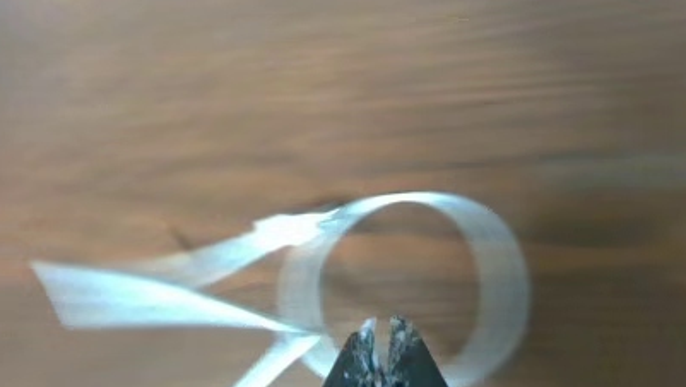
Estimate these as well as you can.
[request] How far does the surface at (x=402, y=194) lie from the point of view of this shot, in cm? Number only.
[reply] 23.4
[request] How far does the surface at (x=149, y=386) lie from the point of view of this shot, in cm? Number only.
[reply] 22.8
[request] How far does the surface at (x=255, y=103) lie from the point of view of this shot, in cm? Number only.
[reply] 26.7
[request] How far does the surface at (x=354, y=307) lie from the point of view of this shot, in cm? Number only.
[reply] 22.1
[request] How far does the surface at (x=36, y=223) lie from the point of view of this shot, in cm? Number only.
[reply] 26.8
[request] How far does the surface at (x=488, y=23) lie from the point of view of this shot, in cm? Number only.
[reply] 25.6
